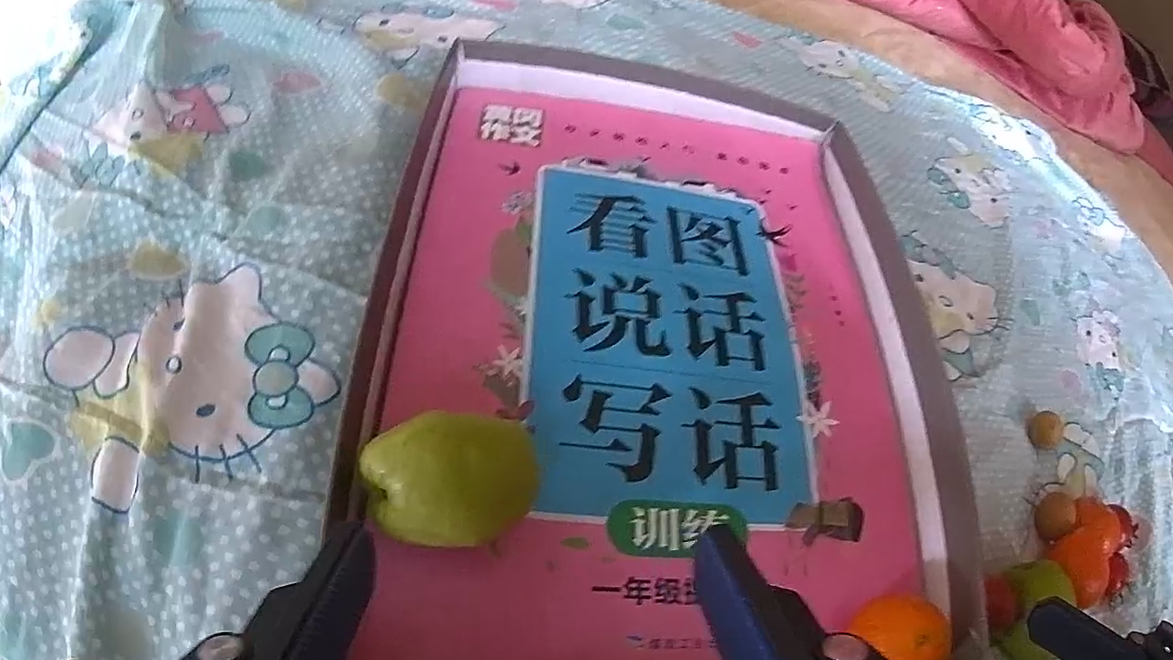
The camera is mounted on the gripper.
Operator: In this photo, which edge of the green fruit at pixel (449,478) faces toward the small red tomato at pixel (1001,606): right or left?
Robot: Right.
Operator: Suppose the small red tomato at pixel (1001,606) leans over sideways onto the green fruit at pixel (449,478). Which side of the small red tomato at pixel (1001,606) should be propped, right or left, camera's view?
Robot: Left.
